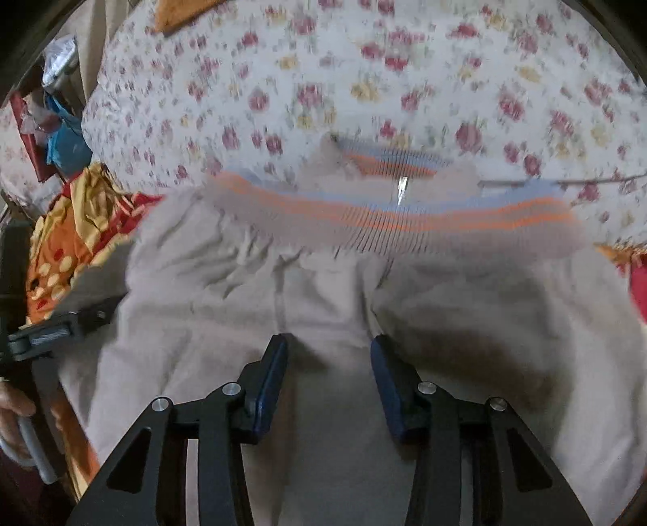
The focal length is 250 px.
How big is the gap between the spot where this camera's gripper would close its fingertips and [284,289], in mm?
39

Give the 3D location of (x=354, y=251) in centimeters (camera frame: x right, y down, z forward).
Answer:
(1.6, -1.5, 15.0)

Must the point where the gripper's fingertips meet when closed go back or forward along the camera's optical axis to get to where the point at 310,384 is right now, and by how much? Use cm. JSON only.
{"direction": "back", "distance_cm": 2.7}

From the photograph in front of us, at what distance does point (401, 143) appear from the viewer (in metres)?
0.20

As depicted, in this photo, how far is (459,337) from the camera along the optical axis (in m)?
0.10

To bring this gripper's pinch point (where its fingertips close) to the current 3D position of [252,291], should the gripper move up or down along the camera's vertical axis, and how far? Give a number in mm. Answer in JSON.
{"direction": "up", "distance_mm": 27}

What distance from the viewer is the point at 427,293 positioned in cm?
11.9

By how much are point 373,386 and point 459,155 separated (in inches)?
7.92

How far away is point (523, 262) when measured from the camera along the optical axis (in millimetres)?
104

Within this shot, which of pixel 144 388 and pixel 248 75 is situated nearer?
pixel 144 388

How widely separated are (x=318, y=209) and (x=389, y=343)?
0.358ft

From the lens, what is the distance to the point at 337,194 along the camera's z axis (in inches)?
7.35

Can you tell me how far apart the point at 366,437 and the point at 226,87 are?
36.5cm

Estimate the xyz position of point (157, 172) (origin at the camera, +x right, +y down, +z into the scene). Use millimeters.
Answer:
(-292, -178, 324)

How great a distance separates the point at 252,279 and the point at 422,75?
0.756ft

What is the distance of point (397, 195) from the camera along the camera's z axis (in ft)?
0.55

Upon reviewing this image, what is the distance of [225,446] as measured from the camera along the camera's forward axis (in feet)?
0.17

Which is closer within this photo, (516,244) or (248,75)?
(516,244)

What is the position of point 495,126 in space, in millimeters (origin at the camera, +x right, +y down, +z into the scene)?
(151, -134, 155)

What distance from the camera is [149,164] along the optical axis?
322 millimetres

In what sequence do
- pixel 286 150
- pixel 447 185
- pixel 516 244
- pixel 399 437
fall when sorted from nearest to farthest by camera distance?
pixel 399 437, pixel 516 244, pixel 447 185, pixel 286 150

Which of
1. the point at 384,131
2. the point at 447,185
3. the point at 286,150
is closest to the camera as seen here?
the point at 447,185

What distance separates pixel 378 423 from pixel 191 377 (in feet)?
0.31

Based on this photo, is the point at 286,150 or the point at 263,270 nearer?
the point at 263,270

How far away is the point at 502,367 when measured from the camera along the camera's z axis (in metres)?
0.09

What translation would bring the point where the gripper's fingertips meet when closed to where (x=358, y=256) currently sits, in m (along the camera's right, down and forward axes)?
(0.017, -0.048, 0.017)

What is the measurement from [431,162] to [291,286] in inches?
6.28
